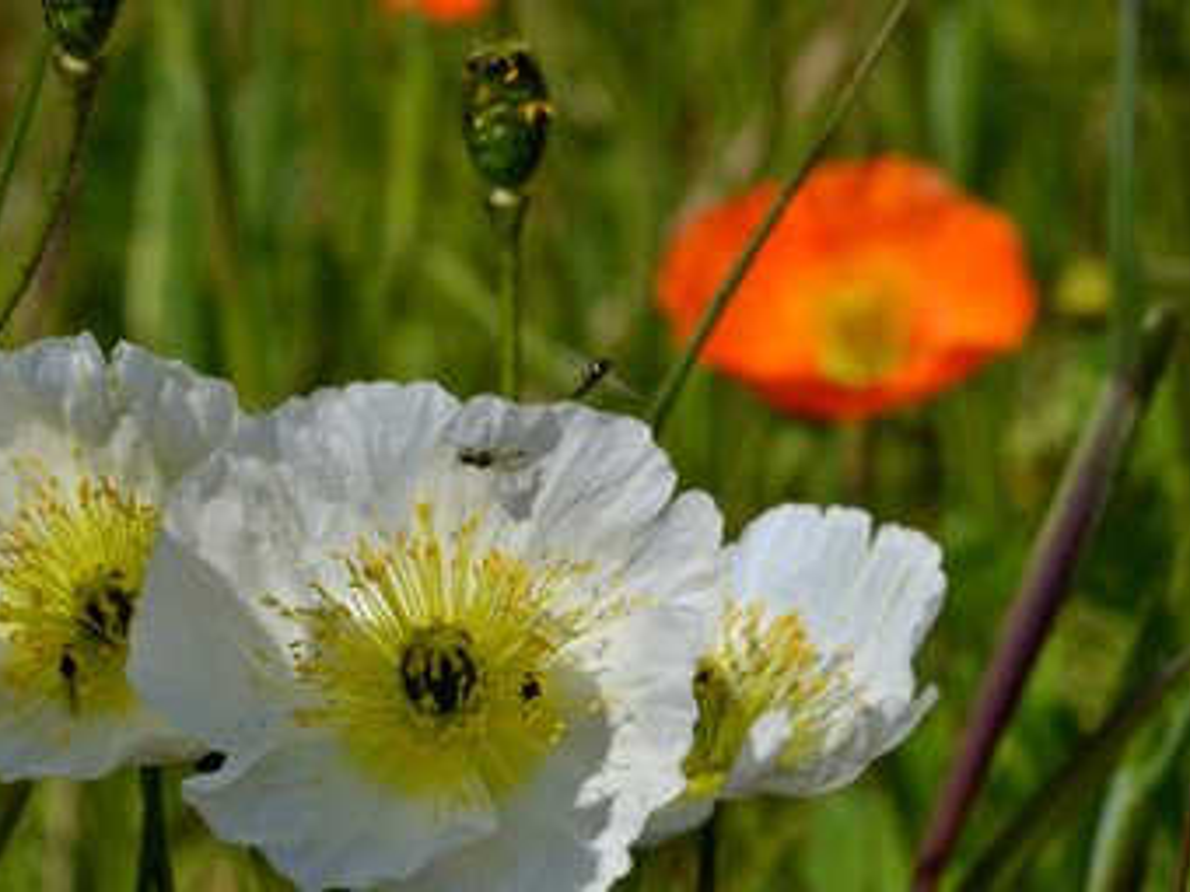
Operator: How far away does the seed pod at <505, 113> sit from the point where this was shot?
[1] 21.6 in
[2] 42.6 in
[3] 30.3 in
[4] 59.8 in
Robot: [1] 21.6 in
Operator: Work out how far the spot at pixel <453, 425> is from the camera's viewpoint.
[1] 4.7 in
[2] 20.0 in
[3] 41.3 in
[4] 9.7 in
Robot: [2] 20.0 in
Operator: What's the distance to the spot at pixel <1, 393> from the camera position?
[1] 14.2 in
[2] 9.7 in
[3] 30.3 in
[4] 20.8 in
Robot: [4] 20.8 in
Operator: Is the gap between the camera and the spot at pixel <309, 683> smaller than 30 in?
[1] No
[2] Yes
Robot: [2] Yes
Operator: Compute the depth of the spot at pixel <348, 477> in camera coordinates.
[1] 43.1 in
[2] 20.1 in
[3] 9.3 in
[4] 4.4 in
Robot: [2] 20.1 in
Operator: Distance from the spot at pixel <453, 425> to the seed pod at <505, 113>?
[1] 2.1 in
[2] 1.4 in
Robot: [1] 2.1 in
